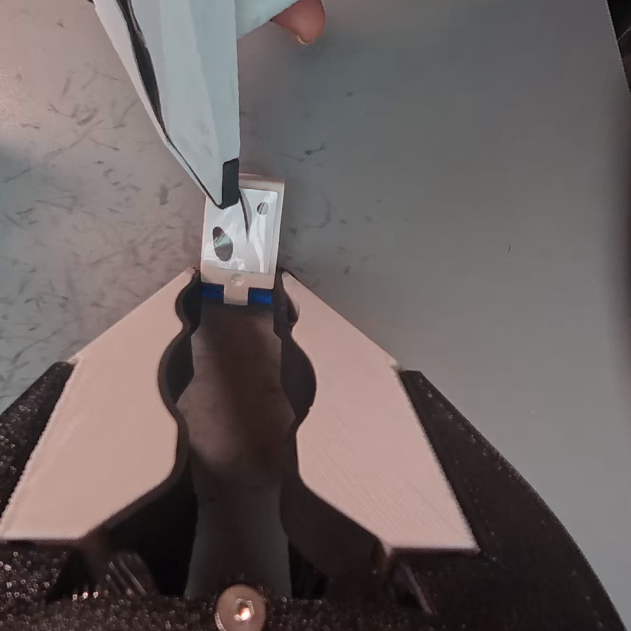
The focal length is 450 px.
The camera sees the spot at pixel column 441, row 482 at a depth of 75 mm.
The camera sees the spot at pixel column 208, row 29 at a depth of 94 mm.
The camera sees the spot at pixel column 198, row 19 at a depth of 92 mm.
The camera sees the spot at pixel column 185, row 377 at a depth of 105 mm.
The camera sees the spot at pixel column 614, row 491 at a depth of 159 mm.
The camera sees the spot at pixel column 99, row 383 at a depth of 84 mm.
